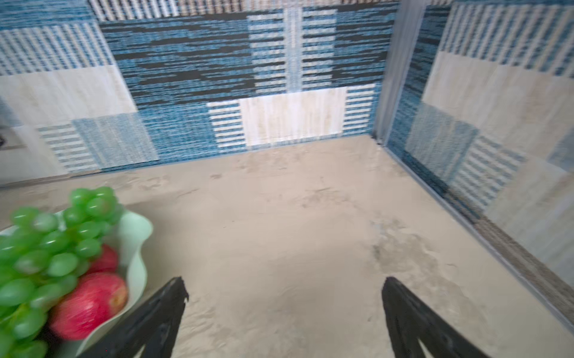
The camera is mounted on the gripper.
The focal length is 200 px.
Query: Depth estimate for pixel (166, 52), please. Tell me briefly.
Result: I'd estimate 38.2 centimeters.
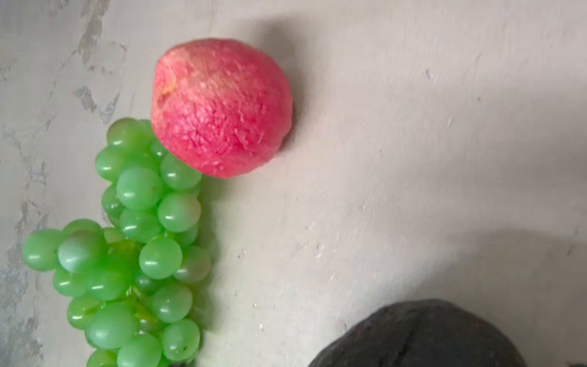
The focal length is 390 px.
Query: Depth estimate for pixel (157, 176), please. Tell me briefly.
Result: I'd estimate 20.4 centimeters.
